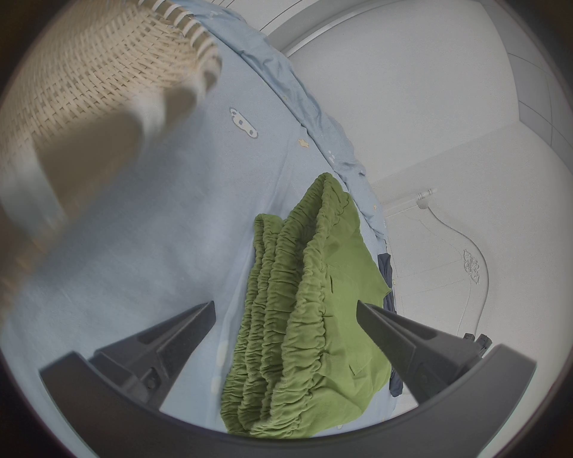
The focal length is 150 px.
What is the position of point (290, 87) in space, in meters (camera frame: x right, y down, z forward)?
(0.014, -0.423, 0.361)

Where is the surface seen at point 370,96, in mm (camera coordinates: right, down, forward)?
(723, -1142, 967)

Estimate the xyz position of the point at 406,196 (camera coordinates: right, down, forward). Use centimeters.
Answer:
(107.7, -29.4, 116.1)

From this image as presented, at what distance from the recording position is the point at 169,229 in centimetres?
7.9

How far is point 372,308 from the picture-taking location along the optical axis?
0.263ft

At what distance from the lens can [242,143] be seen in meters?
0.161

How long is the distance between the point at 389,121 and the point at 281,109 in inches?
56.40

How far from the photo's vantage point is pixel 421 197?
1044mm

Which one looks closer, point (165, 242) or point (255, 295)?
point (165, 242)

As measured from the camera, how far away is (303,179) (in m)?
0.256

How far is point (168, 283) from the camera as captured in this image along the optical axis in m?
0.069

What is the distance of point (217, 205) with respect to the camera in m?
0.112

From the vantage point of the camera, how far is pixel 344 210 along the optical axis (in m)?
0.127

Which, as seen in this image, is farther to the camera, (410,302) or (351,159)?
(410,302)

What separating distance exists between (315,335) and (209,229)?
3.65 inches

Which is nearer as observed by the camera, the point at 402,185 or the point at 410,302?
the point at 410,302

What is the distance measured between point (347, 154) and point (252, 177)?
540mm

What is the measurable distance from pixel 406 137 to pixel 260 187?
1.795 meters

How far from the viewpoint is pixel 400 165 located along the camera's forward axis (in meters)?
1.410

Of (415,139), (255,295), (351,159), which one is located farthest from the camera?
(415,139)

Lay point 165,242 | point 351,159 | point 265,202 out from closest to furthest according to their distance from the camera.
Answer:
point 165,242, point 265,202, point 351,159

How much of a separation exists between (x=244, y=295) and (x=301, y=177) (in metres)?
0.211

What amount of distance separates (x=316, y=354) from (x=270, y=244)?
0.076 m
